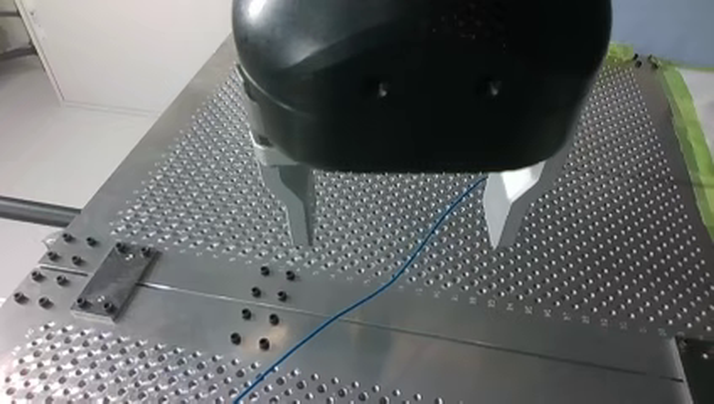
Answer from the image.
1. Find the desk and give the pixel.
(590,209)
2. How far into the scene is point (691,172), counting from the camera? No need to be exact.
Around 0.74 metres.
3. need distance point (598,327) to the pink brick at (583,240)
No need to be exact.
This photo doesn't show any pink brick.
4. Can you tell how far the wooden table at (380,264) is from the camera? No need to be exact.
This image doesn't seem to have a wooden table in it.
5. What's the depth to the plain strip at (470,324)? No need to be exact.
Around 0.54 metres.
